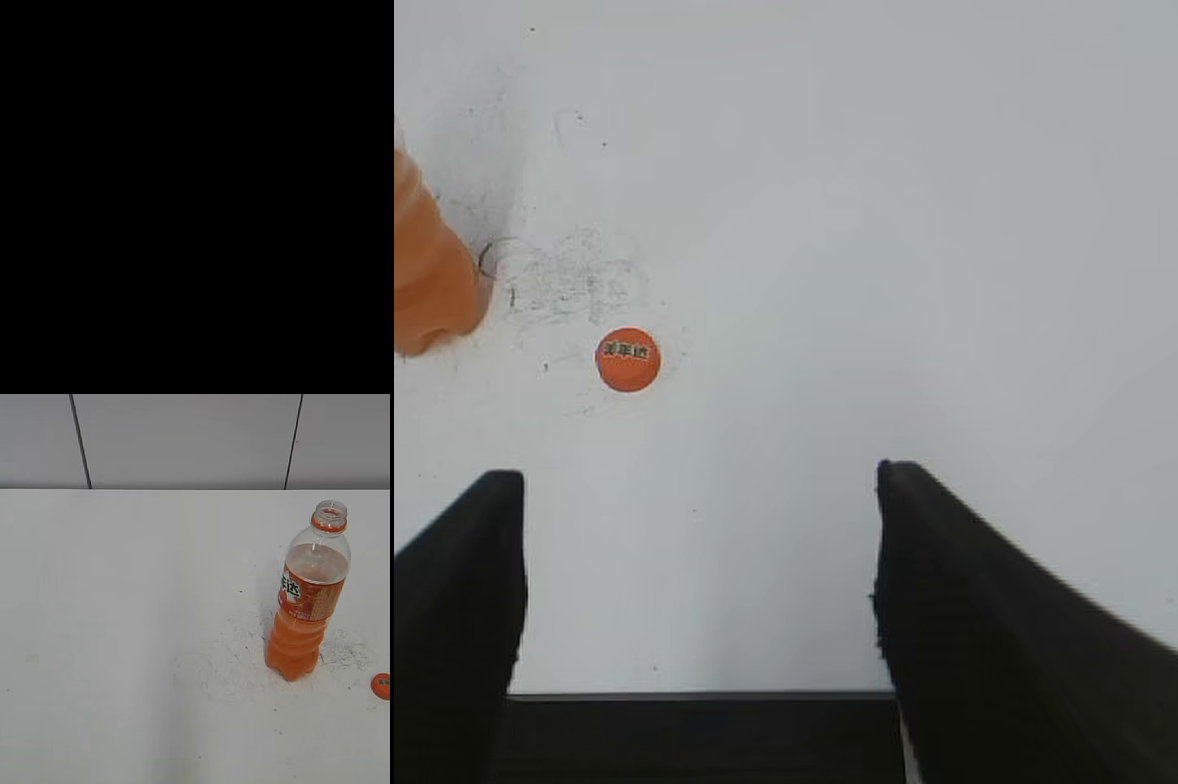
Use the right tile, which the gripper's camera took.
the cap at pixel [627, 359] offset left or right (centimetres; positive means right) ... -3.1
